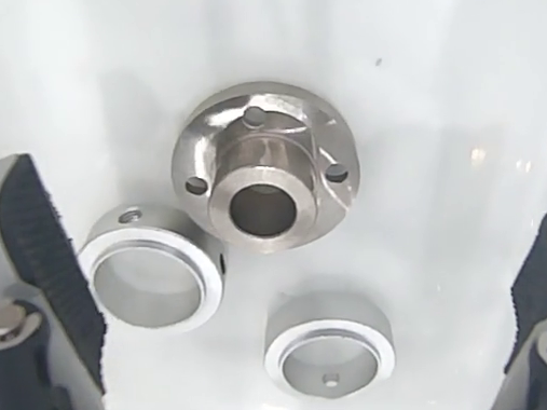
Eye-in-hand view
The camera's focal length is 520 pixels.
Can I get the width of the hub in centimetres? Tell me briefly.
The width across the hub works out to 5.5 centimetres.
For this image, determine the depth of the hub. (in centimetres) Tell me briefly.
The camera depth at the hub is 13.3 centimetres.
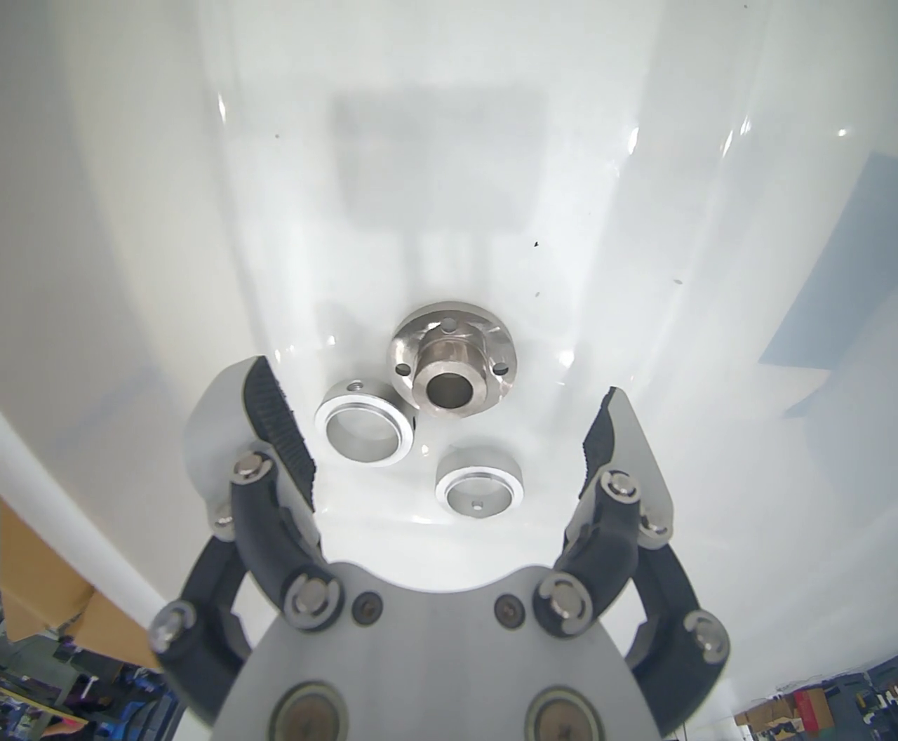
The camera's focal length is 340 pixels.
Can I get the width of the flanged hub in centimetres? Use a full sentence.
The width across the flanged hub works out to 5.4 centimetres.
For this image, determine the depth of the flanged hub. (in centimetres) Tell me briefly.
The camera depth at the flanged hub is 12.5 centimetres.
